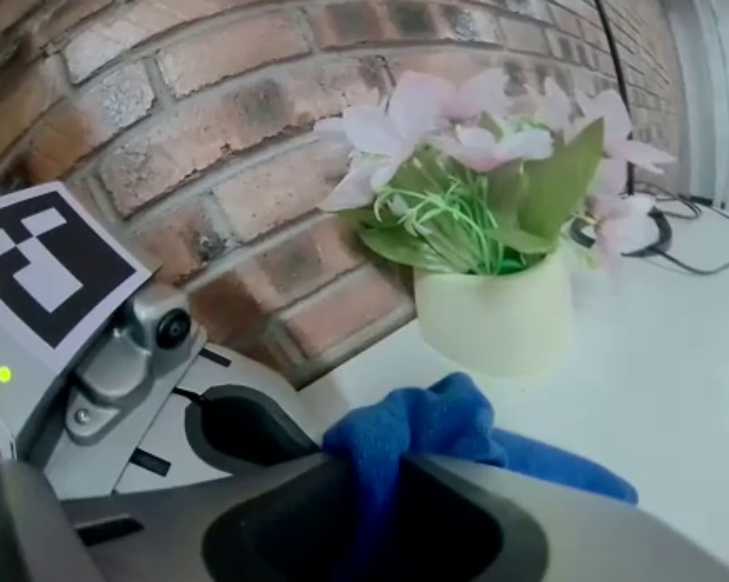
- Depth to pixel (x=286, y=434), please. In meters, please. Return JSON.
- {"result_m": 0.105}
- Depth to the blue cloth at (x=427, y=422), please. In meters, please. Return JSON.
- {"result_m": 0.100}
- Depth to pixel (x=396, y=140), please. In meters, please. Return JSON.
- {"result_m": 0.118}
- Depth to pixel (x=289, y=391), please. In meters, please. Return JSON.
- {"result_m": 0.129}
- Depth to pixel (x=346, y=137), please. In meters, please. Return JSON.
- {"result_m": 0.136}
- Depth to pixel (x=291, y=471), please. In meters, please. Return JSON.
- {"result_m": 0.072}
